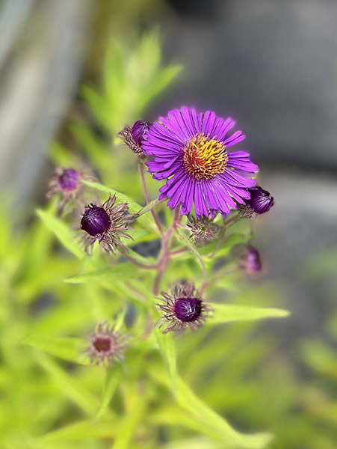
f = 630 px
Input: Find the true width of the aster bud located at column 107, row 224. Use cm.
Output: 1.5 cm.
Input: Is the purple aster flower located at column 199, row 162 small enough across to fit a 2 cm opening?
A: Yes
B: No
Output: B
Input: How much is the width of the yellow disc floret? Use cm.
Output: 1.3 cm.
